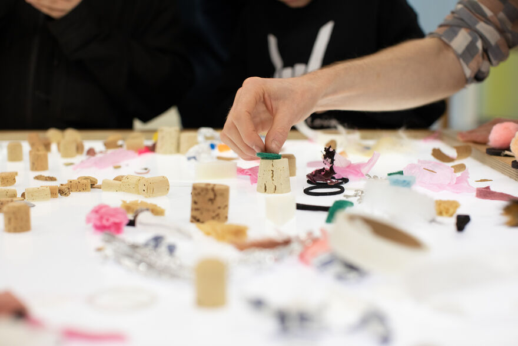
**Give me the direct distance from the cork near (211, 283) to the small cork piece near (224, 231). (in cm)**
about 12.3 centimeters

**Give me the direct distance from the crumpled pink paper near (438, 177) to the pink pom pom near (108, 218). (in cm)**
about 37.3 centimeters

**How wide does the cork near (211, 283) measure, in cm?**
about 2.1 centimeters

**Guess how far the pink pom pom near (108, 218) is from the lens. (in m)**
about 0.704 meters

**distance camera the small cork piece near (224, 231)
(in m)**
about 0.688 meters

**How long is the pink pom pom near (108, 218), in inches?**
about 1.5 inches

